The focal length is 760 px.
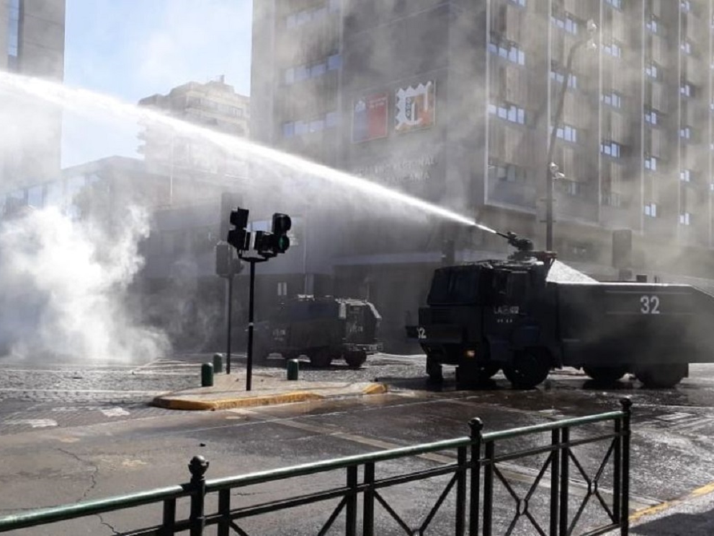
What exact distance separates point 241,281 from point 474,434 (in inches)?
1375

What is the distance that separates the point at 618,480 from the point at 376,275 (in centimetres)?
2720

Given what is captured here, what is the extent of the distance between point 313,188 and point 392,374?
57.3 ft

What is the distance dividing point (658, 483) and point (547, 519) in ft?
5.60

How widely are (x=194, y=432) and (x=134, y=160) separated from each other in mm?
48738

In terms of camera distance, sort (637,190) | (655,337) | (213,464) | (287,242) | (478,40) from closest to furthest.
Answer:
(213,464), (287,242), (655,337), (478,40), (637,190)

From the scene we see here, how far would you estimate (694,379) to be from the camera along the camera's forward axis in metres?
15.6

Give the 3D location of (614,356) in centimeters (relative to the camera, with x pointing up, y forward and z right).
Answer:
(-152, 1303, 444)

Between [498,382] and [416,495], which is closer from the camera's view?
[416,495]

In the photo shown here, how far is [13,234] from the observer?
21303 mm

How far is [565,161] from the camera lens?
34822mm

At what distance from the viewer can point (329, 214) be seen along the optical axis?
32593 mm

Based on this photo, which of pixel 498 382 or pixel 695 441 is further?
pixel 498 382

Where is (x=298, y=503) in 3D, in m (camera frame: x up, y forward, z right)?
(-0.85, 2.73, -0.21)

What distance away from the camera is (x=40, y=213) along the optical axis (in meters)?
23.0

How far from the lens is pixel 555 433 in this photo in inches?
159

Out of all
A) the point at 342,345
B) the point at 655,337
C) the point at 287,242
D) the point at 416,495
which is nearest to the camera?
the point at 416,495

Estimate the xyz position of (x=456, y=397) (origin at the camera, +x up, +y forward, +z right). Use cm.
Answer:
(-197, 1150, 151)

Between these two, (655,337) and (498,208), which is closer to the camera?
(655,337)

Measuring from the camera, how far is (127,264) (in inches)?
1237

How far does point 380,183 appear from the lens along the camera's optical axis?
108 ft

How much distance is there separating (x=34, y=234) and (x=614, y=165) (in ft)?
91.6

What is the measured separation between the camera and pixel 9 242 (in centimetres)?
2115
